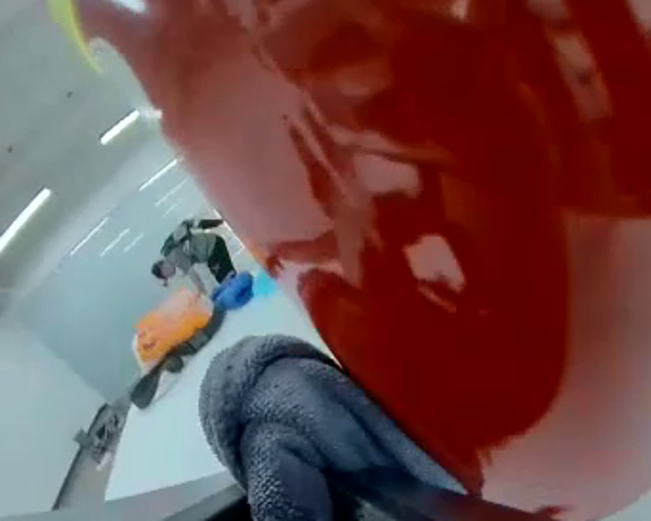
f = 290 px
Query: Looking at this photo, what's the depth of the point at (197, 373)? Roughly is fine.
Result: Seen from the camera, the point at (197, 373) lies at a depth of 0.37 metres.
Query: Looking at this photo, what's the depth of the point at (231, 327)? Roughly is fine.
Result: Seen from the camera, the point at (231, 327) lies at a depth of 0.44 metres.
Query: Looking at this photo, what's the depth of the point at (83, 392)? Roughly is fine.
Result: Seen from the camera, the point at (83, 392) lies at a depth of 3.45 metres.
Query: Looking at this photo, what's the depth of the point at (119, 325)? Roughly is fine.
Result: Seen from the camera, the point at (119, 325) lies at a depth of 3.94 metres.
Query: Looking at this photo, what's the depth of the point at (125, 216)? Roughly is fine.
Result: Seen from the camera, the point at (125, 216) lies at a depth of 4.03 metres.
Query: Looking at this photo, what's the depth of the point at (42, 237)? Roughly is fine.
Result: Seen from the camera, the point at (42, 237) lies at a depth of 3.42 metres.
